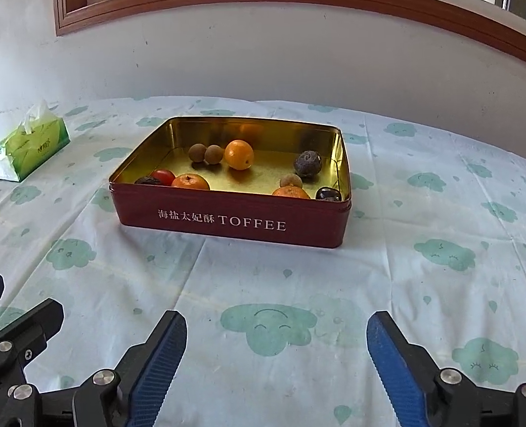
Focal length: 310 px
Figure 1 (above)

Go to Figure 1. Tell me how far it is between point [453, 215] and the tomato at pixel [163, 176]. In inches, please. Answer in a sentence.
The segment joining point [453, 215] and the tomato at pixel [163, 176] has a length of 13.6 inches.
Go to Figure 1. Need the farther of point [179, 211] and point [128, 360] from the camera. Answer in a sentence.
Checking point [179, 211] against point [128, 360], the farther from the camera turns out to be point [179, 211].
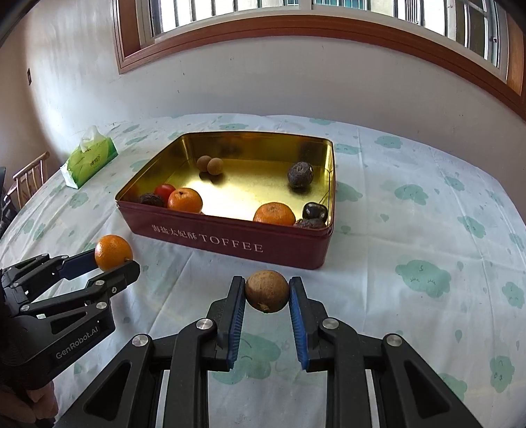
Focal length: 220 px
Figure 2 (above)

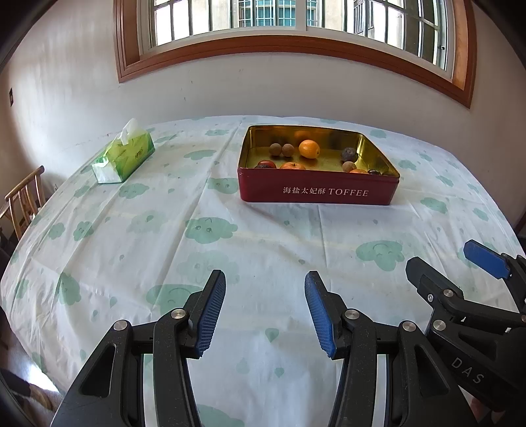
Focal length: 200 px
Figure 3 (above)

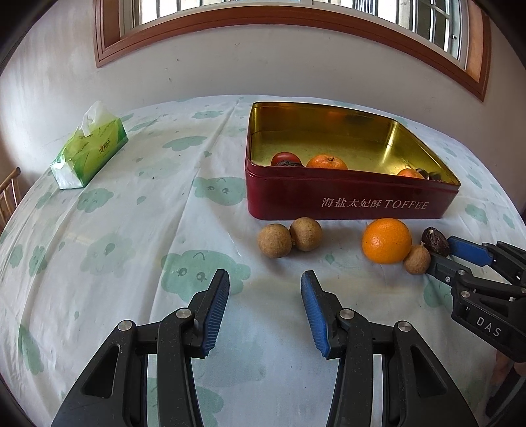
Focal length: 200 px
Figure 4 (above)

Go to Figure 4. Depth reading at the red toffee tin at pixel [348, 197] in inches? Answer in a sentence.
The camera sees the red toffee tin at pixel [348, 197] at a depth of 6.0 inches.
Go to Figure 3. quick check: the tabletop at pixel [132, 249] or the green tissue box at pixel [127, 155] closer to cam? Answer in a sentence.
Weighing the tabletop at pixel [132, 249] against the green tissue box at pixel [127, 155] for camera distance, the nearer is the tabletop.
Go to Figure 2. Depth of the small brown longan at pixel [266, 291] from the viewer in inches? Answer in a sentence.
The small brown longan at pixel [266, 291] sits 4.1 inches from the camera.
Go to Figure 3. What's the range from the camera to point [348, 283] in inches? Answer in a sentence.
Seen from the camera, point [348, 283] lies at a depth of 7.4 inches.
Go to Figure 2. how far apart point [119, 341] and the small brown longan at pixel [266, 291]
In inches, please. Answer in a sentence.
The small brown longan at pixel [266, 291] lies at a distance from point [119, 341] of about 6.1 inches.
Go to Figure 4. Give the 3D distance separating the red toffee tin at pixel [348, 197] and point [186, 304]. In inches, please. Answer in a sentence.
The red toffee tin at pixel [348, 197] and point [186, 304] sit about 5.7 inches from each other.
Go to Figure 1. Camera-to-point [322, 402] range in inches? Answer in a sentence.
Point [322, 402] appears at a camera distance of 6.5 inches.
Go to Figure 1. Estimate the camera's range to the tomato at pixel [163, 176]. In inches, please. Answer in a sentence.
The distance between the lens and the tomato at pixel [163, 176] is 12.8 inches.
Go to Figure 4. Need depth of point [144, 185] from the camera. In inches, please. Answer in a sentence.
Point [144, 185] lies at roughly 8.0 inches from the camera.
